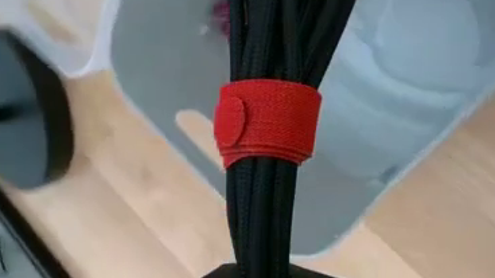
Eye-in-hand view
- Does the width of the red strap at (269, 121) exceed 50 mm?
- no
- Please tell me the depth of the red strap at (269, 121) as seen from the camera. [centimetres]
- 8.8 cm
